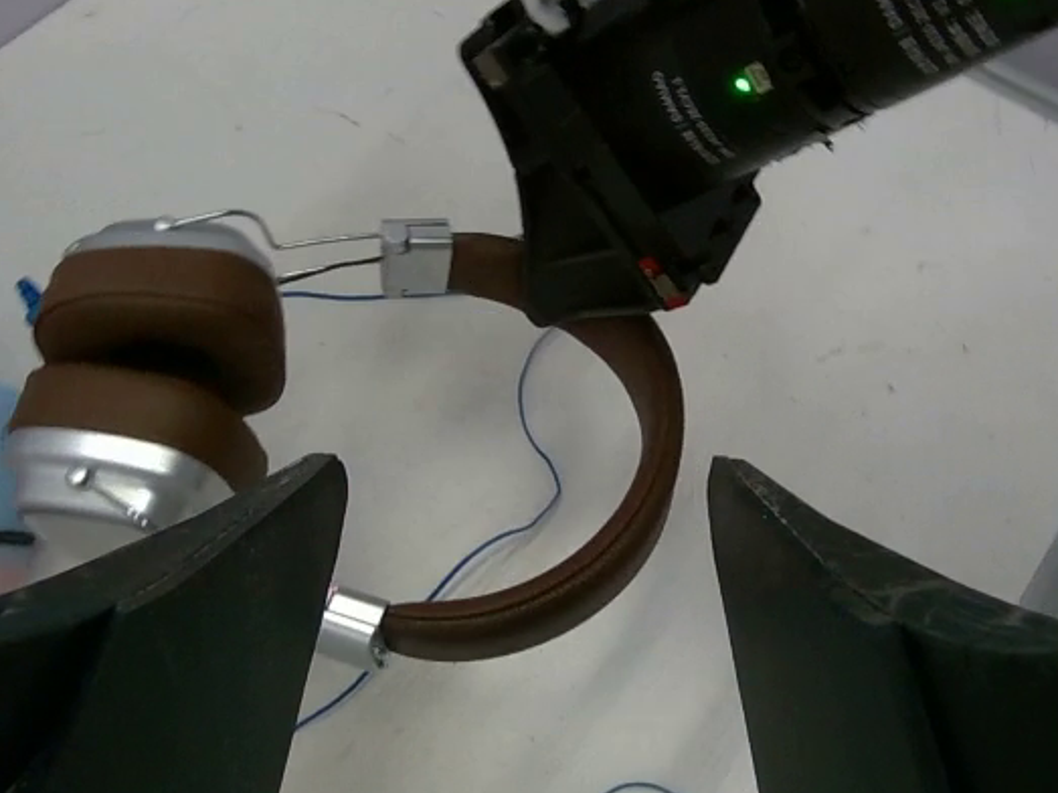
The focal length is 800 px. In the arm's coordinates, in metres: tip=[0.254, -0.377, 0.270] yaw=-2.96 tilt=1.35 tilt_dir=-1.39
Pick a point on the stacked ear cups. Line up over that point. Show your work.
Stacked ear cups: pixel (142, 359)
Spot straight below the gripper: (530, 586)
Error right in the picture ≈ -0.113 m
Error up in the picture ≈ 0.055 m
Picture right, in the arm's axes = (cos(yaw), sin(yaw)) = (cos(-2.96), sin(-2.96)) = (-0.984, -0.181)
Picture up, in the arm's axes = (-sin(yaw), cos(yaw)) = (0.181, -0.984)
Move = error right × picture right + error up × picture up = -0.113 × (-0.984, -0.181) + 0.055 × (0.181, -0.984) = (0.121, -0.034) m
Target = tip + move = (0.254, -0.377) + (0.121, -0.034) = (0.375, -0.411) m
Length of the move = √(0.121² + (-0.034)²) = 0.126 m
Lined up already (within 0.02 m)? 0.126 ≥ 0.02, so no
